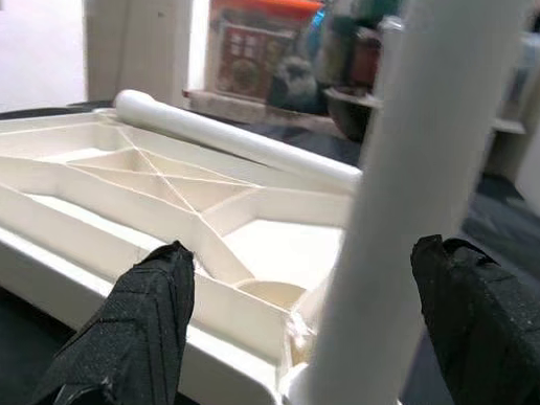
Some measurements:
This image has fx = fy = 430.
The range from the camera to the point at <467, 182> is 0.130 metres.
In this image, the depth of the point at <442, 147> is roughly 0.124 metres.
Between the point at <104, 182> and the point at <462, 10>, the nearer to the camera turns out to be the point at <462, 10>.
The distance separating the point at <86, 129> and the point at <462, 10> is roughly 0.540 metres.
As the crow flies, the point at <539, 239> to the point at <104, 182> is 0.480 metres.
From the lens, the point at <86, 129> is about 0.567 metres away.
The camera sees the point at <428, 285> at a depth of 0.096 metres.
